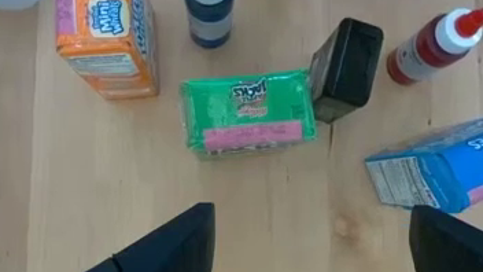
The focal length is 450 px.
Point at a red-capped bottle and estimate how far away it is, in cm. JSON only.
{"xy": [445, 40], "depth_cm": 29.7}
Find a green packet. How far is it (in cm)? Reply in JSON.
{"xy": [249, 113], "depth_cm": 24.0}
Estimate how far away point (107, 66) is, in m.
0.263
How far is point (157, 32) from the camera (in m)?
0.365
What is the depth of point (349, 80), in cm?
29.5
